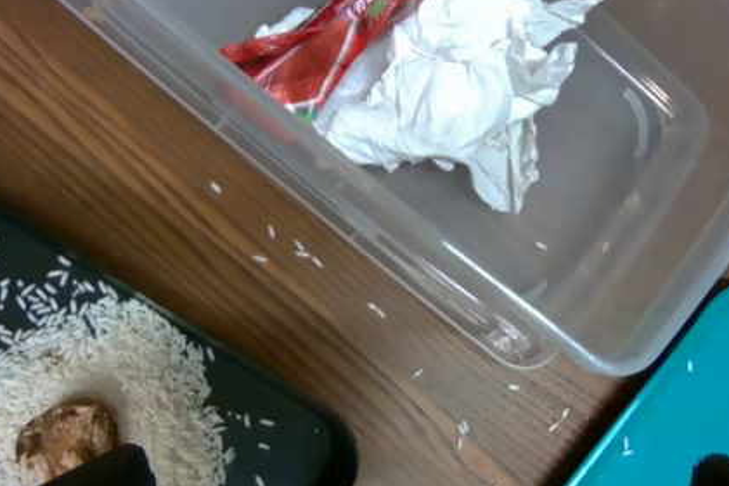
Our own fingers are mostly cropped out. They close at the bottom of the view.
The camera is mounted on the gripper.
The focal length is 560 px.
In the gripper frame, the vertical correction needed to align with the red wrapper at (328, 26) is 6.4 centimetres up.
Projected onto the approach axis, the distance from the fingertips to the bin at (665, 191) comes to 23.1 centimetres.
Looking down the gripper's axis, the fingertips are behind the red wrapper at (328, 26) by 19.1 centimetres.
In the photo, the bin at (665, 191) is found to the right of the gripper.
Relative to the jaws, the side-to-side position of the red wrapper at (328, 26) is 4.1 centimetres to the left.
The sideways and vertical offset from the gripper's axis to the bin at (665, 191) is 13.4 centimetres to the right and 2.1 centimetres down.
